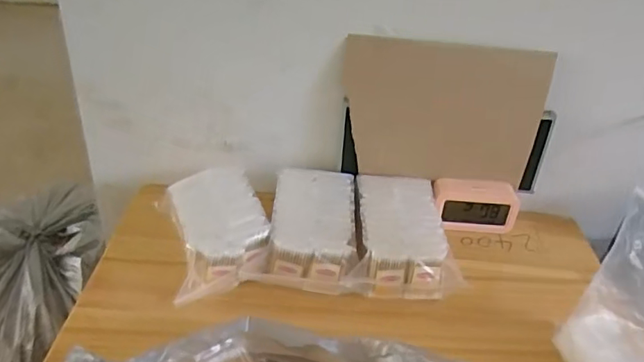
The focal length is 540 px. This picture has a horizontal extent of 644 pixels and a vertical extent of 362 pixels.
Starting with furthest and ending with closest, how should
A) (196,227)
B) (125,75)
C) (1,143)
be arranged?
1. (1,143)
2. (125,75)
3. (196,227)

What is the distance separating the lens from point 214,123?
2.950ft

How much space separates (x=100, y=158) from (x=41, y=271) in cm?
30.7

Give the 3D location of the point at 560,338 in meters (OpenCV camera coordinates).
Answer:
(0.313, 0.207, 0.705)

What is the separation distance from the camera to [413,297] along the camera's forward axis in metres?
0.78

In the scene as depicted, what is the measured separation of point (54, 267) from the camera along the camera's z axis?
1072 mm

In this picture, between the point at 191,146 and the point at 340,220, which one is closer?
the point at 340,220

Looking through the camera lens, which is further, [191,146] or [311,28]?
[191,146]

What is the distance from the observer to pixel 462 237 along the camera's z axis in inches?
35.34

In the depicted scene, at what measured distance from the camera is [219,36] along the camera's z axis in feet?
2.73

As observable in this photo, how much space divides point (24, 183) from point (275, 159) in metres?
1.33

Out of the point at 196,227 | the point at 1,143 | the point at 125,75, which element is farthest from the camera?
the point at 1,143

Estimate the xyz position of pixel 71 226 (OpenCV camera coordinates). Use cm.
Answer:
(-51.7, 9.4, 110.6)

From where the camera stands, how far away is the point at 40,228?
3.711 ft

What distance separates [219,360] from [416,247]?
30.8cm

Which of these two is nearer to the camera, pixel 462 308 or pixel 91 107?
pixel 462 308

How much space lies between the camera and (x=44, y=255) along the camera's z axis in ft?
3.55

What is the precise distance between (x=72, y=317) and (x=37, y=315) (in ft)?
1.28

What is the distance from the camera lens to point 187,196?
0.82 meters

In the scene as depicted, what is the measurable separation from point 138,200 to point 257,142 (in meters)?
0.24

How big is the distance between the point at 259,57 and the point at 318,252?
1.058ft

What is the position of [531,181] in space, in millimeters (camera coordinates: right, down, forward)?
(352, 1, 903)

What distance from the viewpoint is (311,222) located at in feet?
2.61
